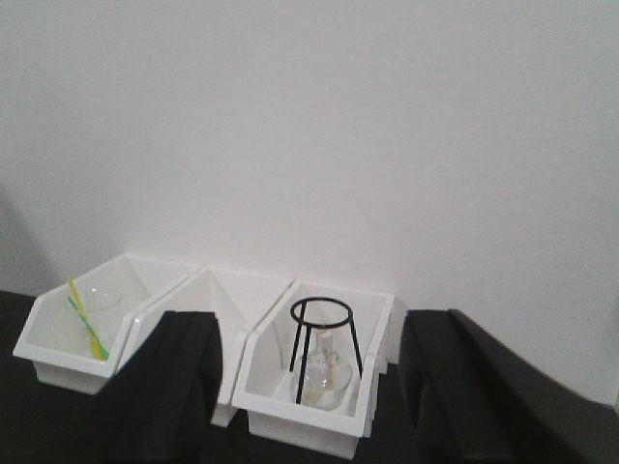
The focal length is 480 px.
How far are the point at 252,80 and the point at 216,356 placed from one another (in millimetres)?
635

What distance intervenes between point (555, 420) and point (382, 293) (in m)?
0.666

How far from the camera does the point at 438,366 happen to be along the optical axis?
0.307ft

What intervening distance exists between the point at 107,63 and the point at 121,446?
793mm

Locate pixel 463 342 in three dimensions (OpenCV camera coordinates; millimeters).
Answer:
(32, 26, 102)

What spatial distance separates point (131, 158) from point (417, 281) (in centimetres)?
49.7

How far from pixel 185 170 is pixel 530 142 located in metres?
0.504

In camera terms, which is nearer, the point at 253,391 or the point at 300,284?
the point at 253,391

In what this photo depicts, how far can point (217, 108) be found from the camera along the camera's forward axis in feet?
2.380

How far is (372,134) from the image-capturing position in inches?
26.40

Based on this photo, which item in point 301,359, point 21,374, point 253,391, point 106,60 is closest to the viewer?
point 253,391

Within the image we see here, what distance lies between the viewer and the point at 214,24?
692 mm

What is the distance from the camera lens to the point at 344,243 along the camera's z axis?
0.724m

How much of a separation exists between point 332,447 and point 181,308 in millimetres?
290

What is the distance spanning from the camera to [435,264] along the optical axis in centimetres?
69.2

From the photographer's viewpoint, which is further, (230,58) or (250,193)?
(250,193)

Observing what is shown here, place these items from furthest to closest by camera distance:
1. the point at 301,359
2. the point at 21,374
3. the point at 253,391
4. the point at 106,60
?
the point at 106,60 > the point at 21,374 > the point at 301,359 > the point at 253,391

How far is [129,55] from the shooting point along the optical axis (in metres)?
0.743

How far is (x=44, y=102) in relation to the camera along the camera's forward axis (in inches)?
31.89

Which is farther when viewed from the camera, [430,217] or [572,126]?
[430,217]

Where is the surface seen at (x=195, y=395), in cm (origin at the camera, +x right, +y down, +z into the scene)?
(-2.2, 3.4, 9.2)

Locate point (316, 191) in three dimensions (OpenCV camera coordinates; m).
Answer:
(0.011, -0.038, 0.715)

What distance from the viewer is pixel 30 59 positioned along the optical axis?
0.796 m
